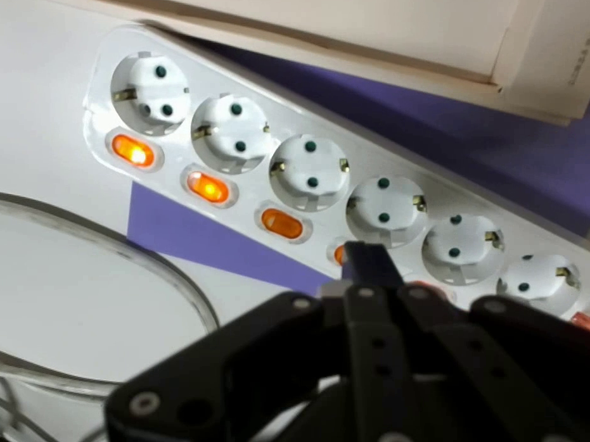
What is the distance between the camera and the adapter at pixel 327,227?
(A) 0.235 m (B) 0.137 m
(A)
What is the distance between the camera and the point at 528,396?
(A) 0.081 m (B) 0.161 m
(A)
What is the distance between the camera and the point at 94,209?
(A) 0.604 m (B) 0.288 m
(B)
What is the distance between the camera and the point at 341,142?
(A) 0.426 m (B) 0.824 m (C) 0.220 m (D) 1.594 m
(C)
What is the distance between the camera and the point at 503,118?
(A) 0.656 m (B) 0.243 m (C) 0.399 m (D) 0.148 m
(B)
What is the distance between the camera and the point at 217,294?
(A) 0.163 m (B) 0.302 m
(B)
